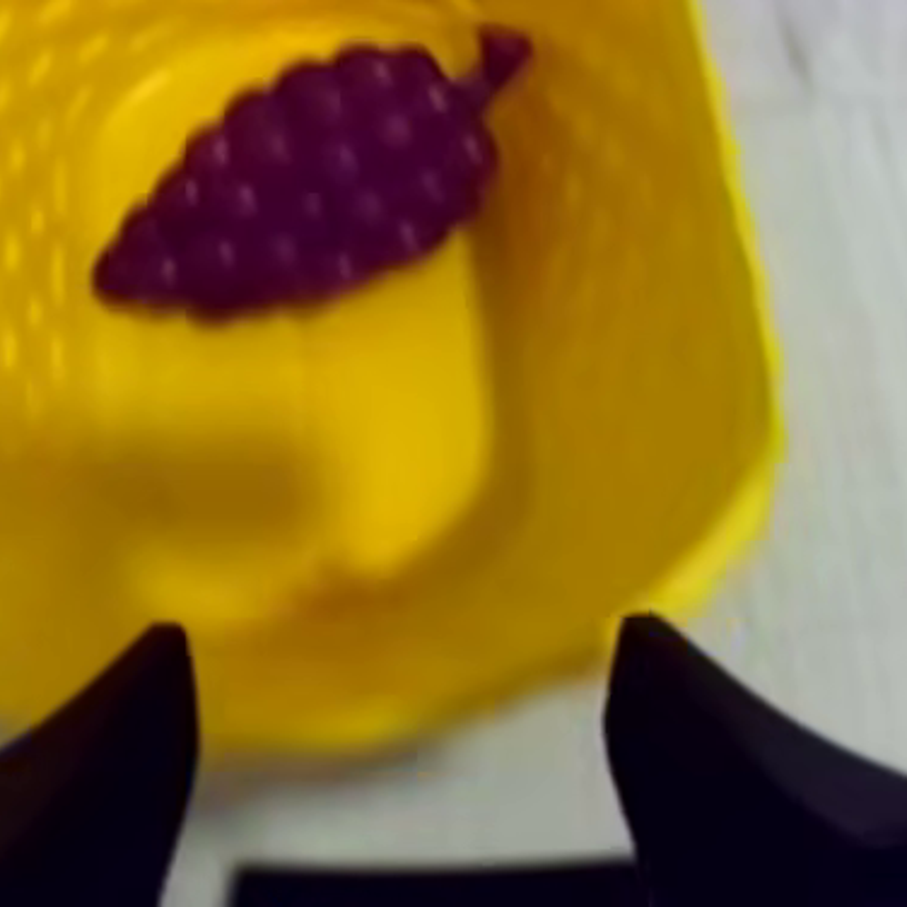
how long is the grapes actually, not in the image
Give it in centimeters.
12.8 cm
quick check: the grapes or the basket closer to cam?
The basket
